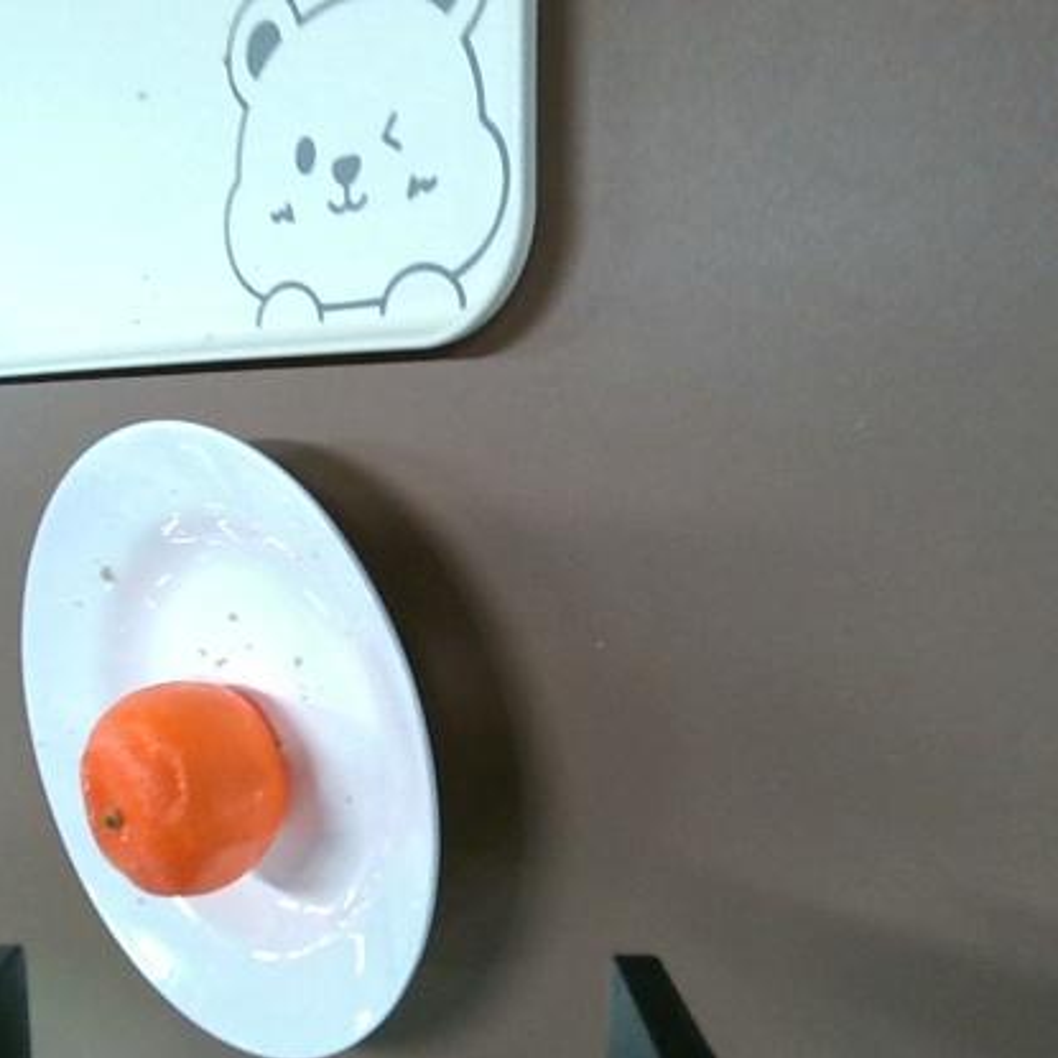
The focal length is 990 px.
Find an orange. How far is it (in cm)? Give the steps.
Position in the image: (184, 778)
Opposite edges: (159, 683), (211, 891)
Size in the image = sqrt((211 - 159)**2 + (891 - 683)**2) = 214 px
True size ~ 7.3 cm
Depth = focal length * true size / size in the image = 990 * 7.3 / 214 = 33.8 cm
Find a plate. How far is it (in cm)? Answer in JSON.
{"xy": [184, 562], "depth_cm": 37.1}
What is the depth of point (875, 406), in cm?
20.9
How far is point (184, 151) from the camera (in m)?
0.337
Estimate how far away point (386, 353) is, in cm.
29.7
